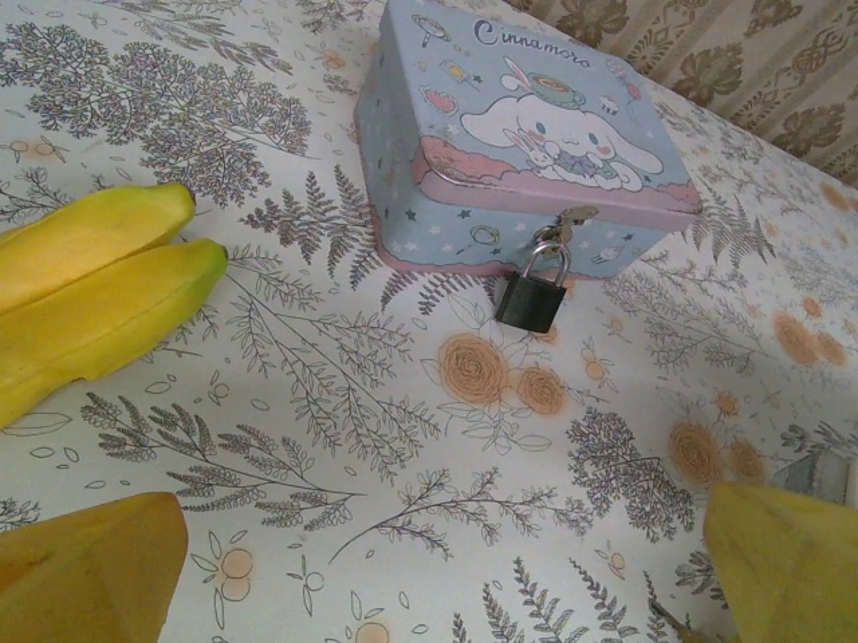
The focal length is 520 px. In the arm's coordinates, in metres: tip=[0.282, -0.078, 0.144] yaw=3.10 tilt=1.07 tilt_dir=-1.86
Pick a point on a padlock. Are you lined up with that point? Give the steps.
Padlock: at (530, 299)
Where the gripper would land, going straight down: (300, 584)
Error right in the image ≈ 0.099 m
Error up in the image ≈ 0.139 m
Image right, in the arm's axes = (cos(yaw), sin(yaw)) = (cos(3.10), sin(3.10)) = (-0.999, 0.042)
Image up, in the arm's axes = (-sin(yaw), cos(yaw)) = (-0.042, -0.999)
Move = error right * image right + error up * image up = 0.099 * (-0.999, 0.042) + 0.139 * (-0.042, -0.999) = (-0.105, -0.135) m
Goal = tip + move = (0.282, -0.078) + (-0.105, -0.135) = (0.177, -0.213) m
Distance to move = sqrt((-0.105)^2 + (-0.135)^2) = 0.171 m
Lined up (within 0.02 m)? 0.171 >= 0.02, so no
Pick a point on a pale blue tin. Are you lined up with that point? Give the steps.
Pale blue tin: at (523, 134)
Where the gripper would land, going straight down: (300, 584)
Error right in the image ≈ 0.068 m
Error up in the image ≈ 0.195 m
Image right, in the arm's axes = (cos(yaw), sin(yaw)) = (cos(3.10), sin(3.10)) = (-0.999, 0.042)
Image up, in the arm's axes = (-sin(yaw), cos(yaw)) = (-0.042, -0.999)
Move = error right * image right + error up * image up = 0.068 * (-0.999, 0.042) + 0.195 * (-0.042, -0.999) = (-0.076, -0.192) m
Goal = tip + move = (0.282, -0.078) + (-0.076, -0.192) = (0.206, -0.270) m
Distance to move = sqrt((-0.076)^2 + (-0.192)^2) = 0.206 m
Lined up (within 0.02 m)? 0.206 >= 0.02, so no
